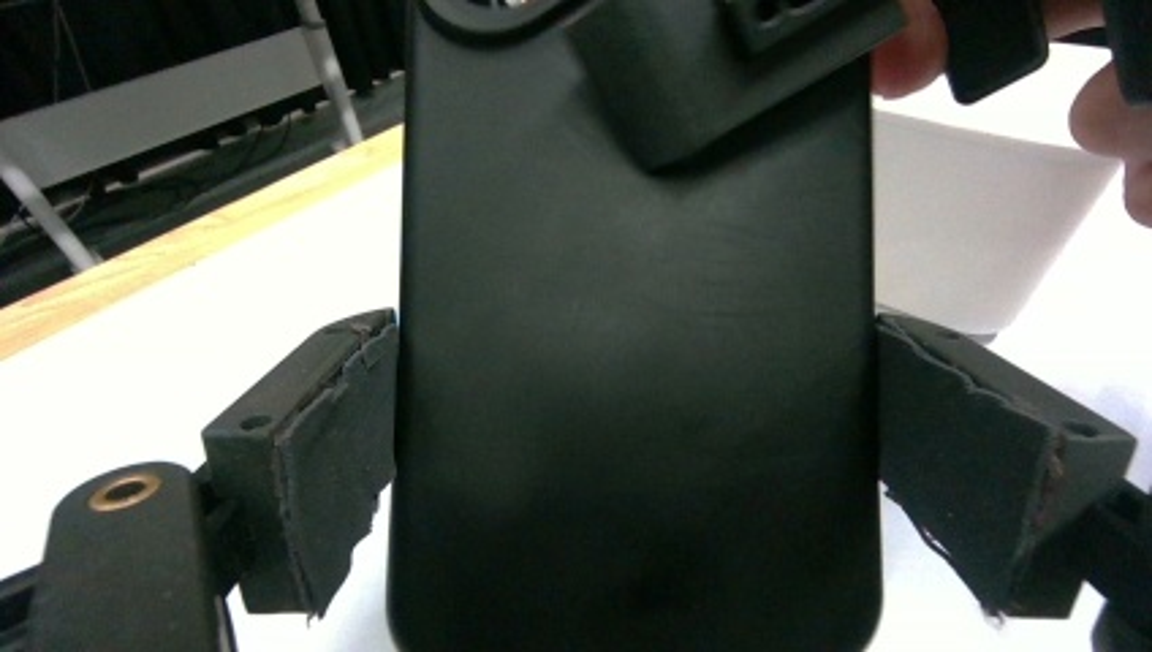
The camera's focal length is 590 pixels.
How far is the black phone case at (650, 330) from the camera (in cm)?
8.8
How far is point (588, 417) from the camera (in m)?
0.086
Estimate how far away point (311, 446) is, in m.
0.065
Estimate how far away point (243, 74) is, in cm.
152.3
